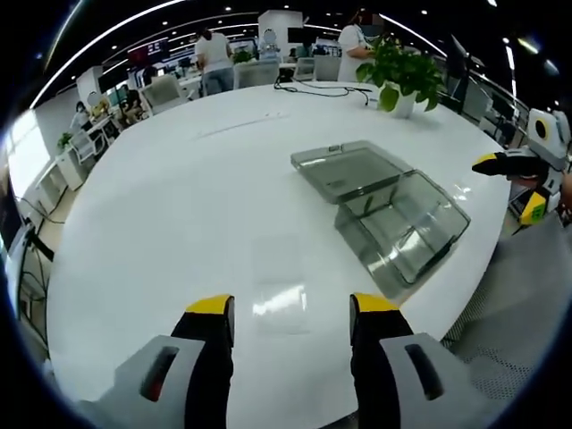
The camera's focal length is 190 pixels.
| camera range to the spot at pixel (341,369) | 11.6 cm. |
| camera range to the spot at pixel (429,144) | 40.6 cm. |
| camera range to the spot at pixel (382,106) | 51.5 cm. |
